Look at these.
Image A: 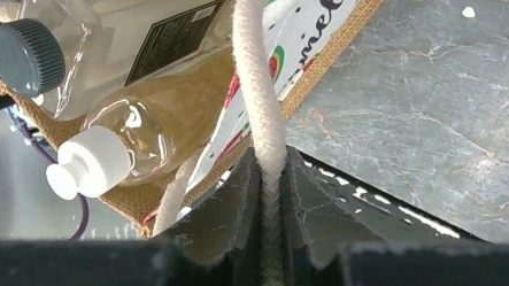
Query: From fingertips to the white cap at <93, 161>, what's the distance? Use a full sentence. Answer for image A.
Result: The straight-line distance between the gripper tips and the white cap at <93, 161> is 10.0cm.
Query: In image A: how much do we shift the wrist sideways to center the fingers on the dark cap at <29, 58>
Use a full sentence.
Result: Taken left-right from the claw, the dark cap at <29, 58> is located 10.6cm left.
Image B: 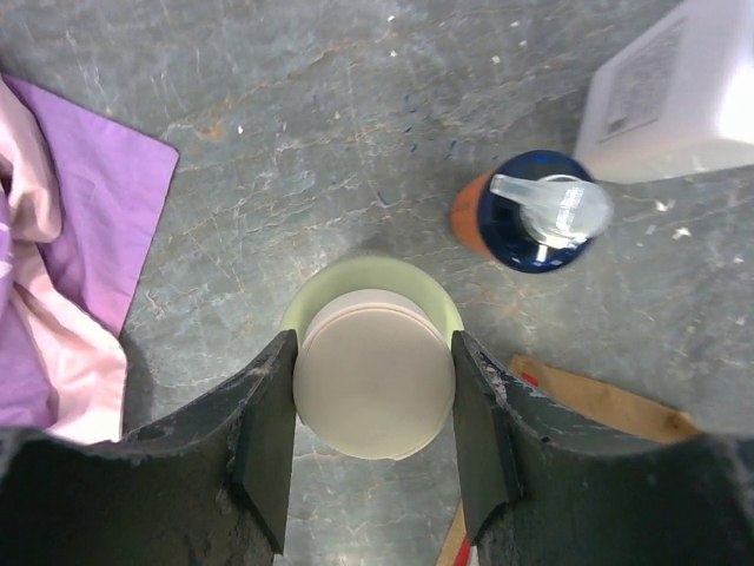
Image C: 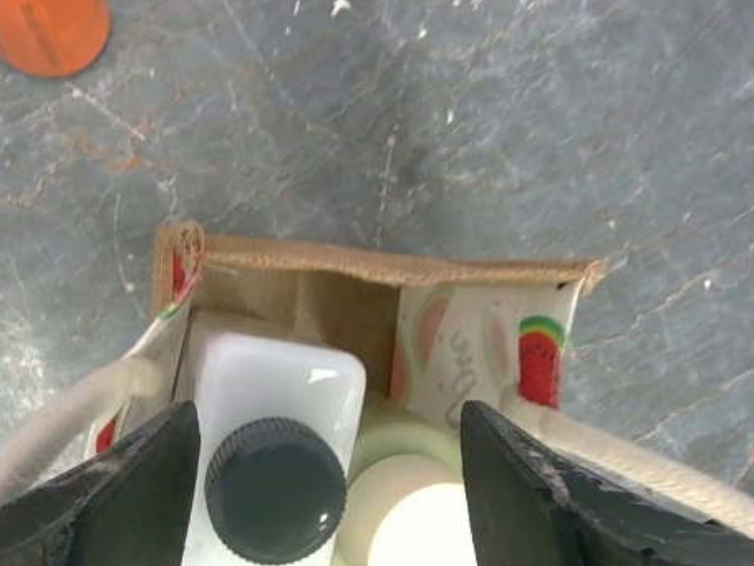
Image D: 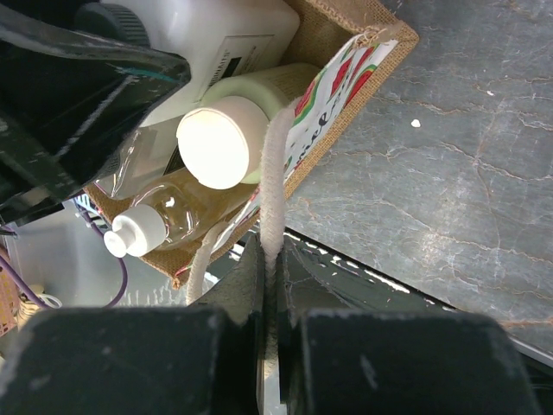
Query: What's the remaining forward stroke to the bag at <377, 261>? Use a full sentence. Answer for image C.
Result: The approach depth from the fingertips to the bag at <377, 261> is about 6.8cm.
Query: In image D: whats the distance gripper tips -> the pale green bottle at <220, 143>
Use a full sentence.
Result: The separation between the fingertips and the pale green bottle at <220, 143> measures 6.8cm.
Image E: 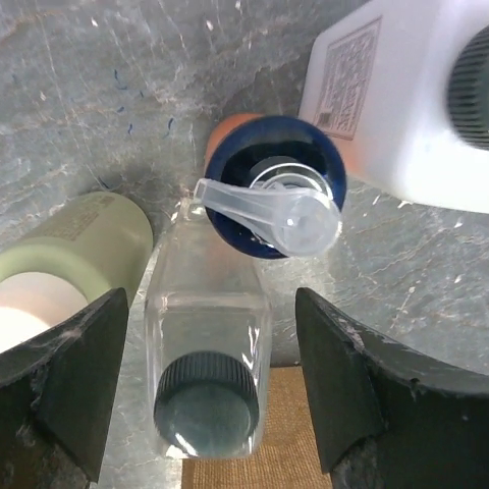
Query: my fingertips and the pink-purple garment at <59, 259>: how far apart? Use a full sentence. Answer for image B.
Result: Distance from the claw tips to the pink-purple garment at <59, 259> is estimated at 32.1cm.
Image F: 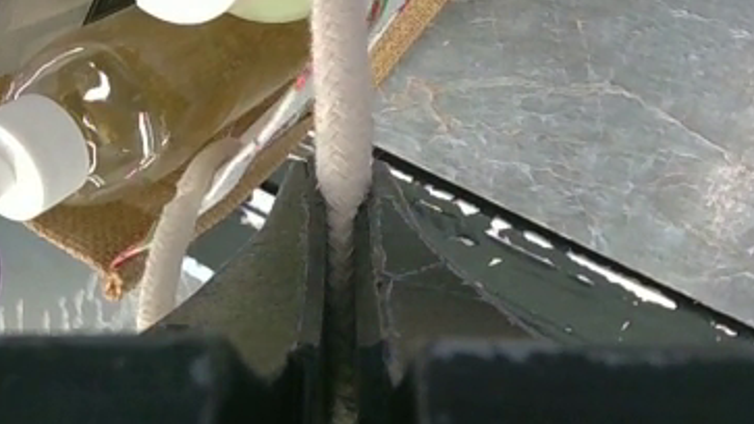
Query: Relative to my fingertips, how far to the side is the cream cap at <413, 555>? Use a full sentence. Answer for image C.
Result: With respect to the gripper tips, the lateral displacement of the cream cap at <413, 555> is 2.5cm right.
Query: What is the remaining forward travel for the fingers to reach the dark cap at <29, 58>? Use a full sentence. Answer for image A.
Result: The axial distance from the jaws to the dark cap at <29, 58> is 6.0cm.
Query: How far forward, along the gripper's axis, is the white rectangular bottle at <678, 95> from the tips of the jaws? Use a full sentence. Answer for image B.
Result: Measured along the approach axis, the fingertips are short of the white rectangular bottle at <678, 95> by 10.9cm.
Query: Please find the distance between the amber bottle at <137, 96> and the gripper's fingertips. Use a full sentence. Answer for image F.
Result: Measured at the fingertips, my distance to the amber bottle at <137, 96> is 9.5cm.
